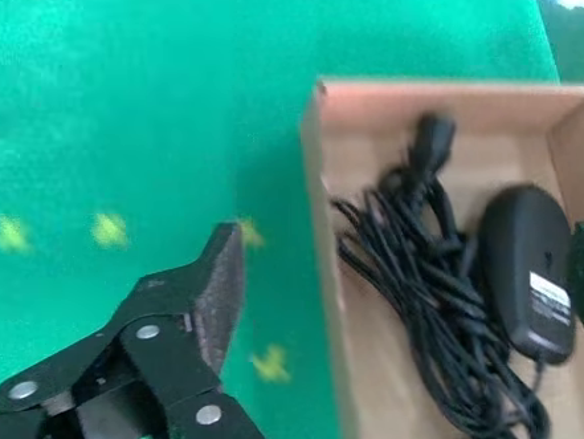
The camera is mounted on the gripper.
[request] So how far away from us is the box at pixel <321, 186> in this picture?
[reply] 306 mm
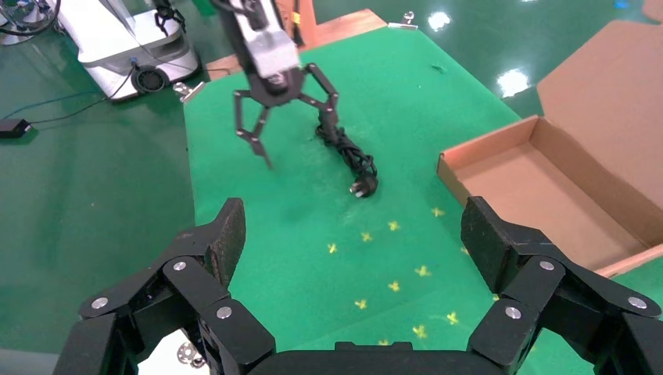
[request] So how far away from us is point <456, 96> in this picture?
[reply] 672 mm
